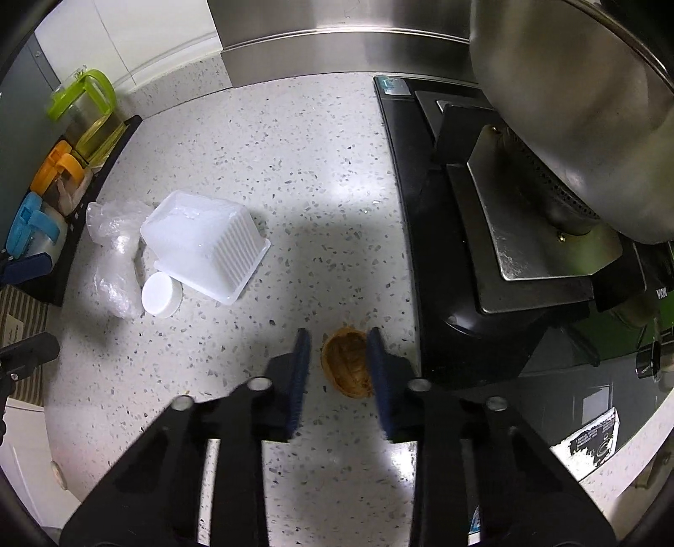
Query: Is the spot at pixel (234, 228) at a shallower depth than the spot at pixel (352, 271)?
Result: yep
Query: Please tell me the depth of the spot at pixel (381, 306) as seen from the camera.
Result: 0.147m
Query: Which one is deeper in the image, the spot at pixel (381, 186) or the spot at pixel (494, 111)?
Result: the spot at pixel (381, 186)
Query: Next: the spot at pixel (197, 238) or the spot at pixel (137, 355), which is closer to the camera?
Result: the spot at pixel (197, 238)
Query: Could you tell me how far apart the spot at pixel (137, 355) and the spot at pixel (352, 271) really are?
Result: 0.170m
